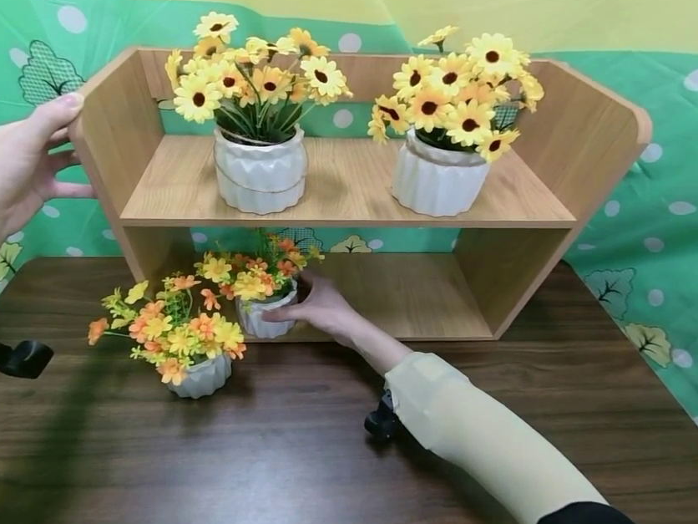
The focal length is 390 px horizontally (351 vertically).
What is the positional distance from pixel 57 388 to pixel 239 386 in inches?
9.32

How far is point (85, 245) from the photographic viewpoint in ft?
2.11

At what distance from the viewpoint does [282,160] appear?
35.3cm

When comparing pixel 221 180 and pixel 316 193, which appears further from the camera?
pixel 316 193

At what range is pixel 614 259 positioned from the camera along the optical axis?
0.69 m

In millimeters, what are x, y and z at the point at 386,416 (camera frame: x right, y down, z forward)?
(39, 186, 438)

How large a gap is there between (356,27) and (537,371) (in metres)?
0.55

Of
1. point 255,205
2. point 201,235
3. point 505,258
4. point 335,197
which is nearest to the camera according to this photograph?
point 255,205

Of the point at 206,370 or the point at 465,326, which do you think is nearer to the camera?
the point at 206,370

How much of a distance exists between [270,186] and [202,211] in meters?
0.08

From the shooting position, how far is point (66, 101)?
286 millimetres

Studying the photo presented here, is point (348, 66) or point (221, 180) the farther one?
point (348, 66)

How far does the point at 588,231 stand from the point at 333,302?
0.46m

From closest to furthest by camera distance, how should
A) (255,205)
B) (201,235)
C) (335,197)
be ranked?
(255,205) → (335,197) → (201,235)

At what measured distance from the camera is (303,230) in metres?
0.68

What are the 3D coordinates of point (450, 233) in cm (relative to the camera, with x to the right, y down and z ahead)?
(18.4, -5.9, 73.3)

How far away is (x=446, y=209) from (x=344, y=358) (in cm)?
28.6

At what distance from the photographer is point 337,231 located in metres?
0.70

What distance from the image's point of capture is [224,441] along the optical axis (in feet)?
1.54

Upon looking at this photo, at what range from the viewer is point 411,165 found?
15.27 inches

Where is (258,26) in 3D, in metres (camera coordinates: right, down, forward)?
(-0.099, -0.286, 0.409)

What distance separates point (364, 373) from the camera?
555 millimetres

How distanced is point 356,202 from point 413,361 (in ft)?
0.66
